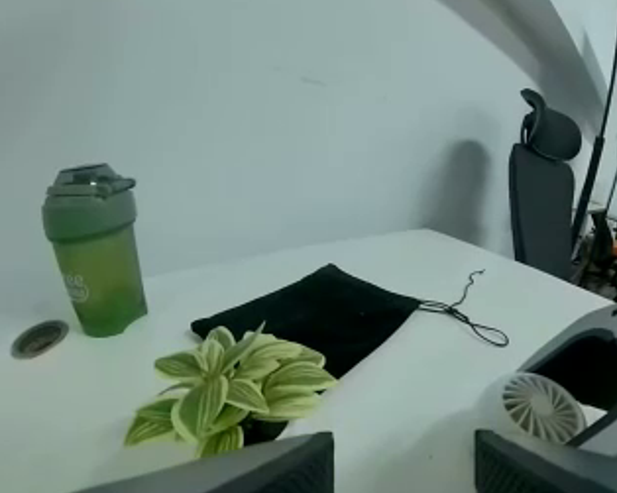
What's the distance to the fan at 543,407 from the camera position, in cm?
=> Roughly 11.8cm from the viewpoint.
From where the camera is, is point 166,105 the more distant one compared to point 360,330? Reply YES or NO.
=> YES
Depth estimate for point 476,234, please. Answer in cm.
=> 96.8cm from the camera.
